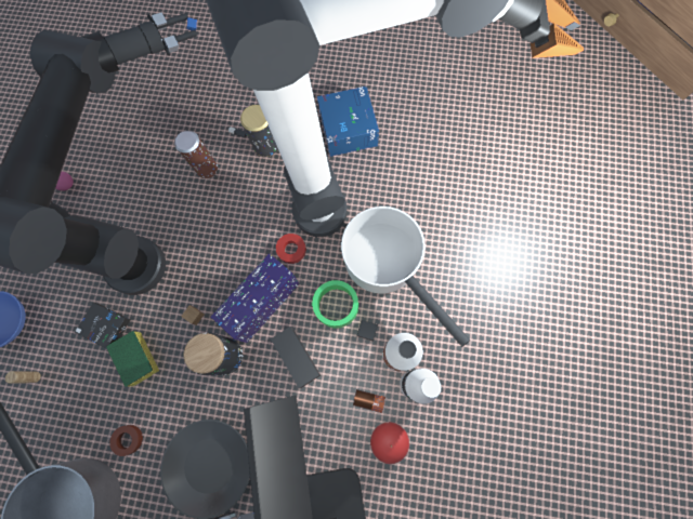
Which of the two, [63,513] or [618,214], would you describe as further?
[618,214]

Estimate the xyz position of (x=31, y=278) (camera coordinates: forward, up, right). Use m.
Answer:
(0.999, -0.043, -0.720)

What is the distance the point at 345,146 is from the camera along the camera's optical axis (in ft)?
3.360

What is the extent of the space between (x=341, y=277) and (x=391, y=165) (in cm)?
29.7

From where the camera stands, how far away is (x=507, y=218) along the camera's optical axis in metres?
0.998

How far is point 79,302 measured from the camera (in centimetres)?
98.0

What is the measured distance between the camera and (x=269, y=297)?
86.4cm

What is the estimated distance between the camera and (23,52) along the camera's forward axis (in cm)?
116.5

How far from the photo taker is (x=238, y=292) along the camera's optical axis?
86.9cm

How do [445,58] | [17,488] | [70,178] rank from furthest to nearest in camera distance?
[445,58]
[70,178]
[17,488]

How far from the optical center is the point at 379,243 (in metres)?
0.988

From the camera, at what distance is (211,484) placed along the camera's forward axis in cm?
86.9

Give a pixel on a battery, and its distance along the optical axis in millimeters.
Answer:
[369, 401], 873 millimeters

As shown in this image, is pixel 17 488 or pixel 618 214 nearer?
pixel 17 488

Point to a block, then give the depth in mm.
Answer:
(296, 357), 887 mm

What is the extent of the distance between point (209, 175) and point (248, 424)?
2.390ft

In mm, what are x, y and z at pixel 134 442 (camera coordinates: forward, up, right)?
(881, -370, -427)

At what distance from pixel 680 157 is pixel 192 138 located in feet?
3.660

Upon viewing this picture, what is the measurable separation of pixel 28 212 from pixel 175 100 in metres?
0.611
